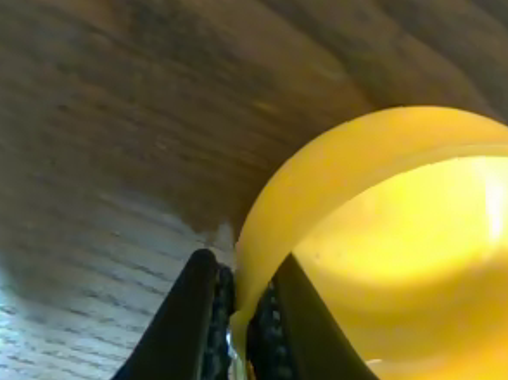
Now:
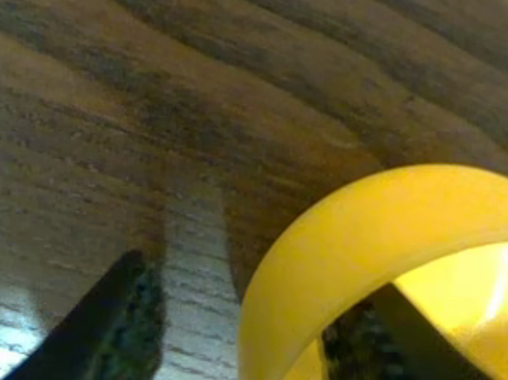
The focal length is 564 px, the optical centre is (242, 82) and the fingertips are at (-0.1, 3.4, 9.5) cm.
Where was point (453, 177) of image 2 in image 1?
[436, 116]
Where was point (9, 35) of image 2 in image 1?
out of view
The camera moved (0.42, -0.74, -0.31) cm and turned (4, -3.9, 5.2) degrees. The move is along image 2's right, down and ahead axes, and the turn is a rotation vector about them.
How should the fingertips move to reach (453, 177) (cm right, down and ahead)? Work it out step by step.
Same point in image 1: (436, 116)
Lens distortion: small
Without the rotation = (436, 116) rotated by (-4, 3.9, -5.2) degrees = (485, 137)
Disparity in y = 137 − 177 = -40 px
Pixels from centre = 137 − 82 = 55 px
Depth = (focal length × move down − pixels from centre × move ahead) ÷ disparity = (564 × (-0.74) − 55 × (-0.31)) ÷ (-40) = (-417.36 − (-17.05)) ÷ (-40) = -400.31 ÷ (-40) = 10.0 cm
Right of the camera = (x − centre x) × depth ÷ focal length = (453 − 242) × 10.0 ÷ 564 = 3.7 cm
Down from the camera = (y − centre y) × depth ÷ focal length = (177 − 82) × 10.0 ÷ 564 = 1.7 cm
From the fingertips = (right, down, depth) − fingertips = (3.7, 1.7, 10.0) − (-0.1, 3.4, 9.5) = (3.8, -1.7, 0.5) cm
If I closed now, would that point be between the fingertips? maybe
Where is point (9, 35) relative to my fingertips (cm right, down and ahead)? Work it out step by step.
Same point in image 1: out of view, so can't triangulate
Depth ≈ 8.9 cm
Right of the camera = (x − centre x) × depth ÷ focal length = (9 − 242) × 8.9 ÷ 564 = -3.7 cm
Down from the camera = (y − centre y) × depth ÷ focal length = (35 − 82) × 8.9 ÷ 564 = -0.7 cm
From the fingertips = (right, down, depth) − fingertips = (-3.7, -0.7, 8.9) − (-0.1, 3.4, 9.5) = (-3.6, -4.1, -0.6) cm
If I closed now, would that point be between the fingertips? no
